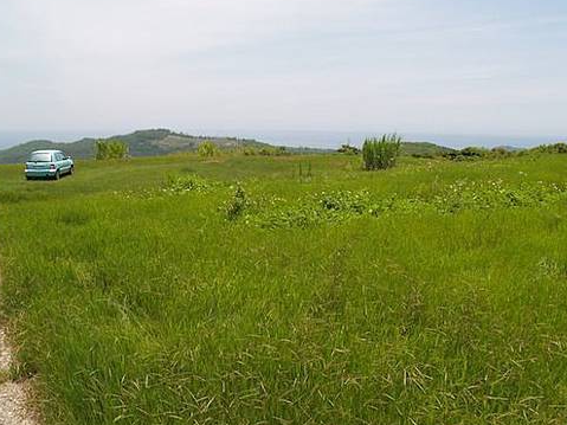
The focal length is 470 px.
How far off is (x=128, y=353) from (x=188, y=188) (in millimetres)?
11171

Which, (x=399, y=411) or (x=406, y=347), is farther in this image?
(x=406, y=347)

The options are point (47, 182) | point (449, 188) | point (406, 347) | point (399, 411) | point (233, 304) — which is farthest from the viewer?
point (47, 182)

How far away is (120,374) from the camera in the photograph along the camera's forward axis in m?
3.88

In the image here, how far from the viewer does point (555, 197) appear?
39.2 feet

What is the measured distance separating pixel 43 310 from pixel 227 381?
9.69 feet

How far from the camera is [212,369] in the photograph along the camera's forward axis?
3780 mm

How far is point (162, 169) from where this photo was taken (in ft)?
95.9

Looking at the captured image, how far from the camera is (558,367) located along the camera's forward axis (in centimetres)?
403

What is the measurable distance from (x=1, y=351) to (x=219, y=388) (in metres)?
2.89

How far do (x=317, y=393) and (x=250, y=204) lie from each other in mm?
7543

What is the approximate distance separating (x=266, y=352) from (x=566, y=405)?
223cm

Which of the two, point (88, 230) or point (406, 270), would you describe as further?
point (88, 230)

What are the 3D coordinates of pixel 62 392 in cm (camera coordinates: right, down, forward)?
(-182, 148, 385)

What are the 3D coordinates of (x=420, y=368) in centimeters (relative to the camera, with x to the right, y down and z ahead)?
(113, 129, 394)

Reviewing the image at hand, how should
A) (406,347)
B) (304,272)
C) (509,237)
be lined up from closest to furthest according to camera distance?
(406,347) → (304,272) → (509,237)

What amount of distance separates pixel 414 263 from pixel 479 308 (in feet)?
5.25

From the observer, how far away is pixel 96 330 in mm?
4555

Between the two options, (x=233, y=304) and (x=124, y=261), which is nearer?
(x=233, y=304)

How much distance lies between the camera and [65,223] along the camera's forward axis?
33.9 ft

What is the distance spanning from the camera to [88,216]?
35.1ft

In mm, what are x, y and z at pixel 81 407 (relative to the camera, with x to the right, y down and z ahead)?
(-1577, 1522, 3649)

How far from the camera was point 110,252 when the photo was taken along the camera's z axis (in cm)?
737
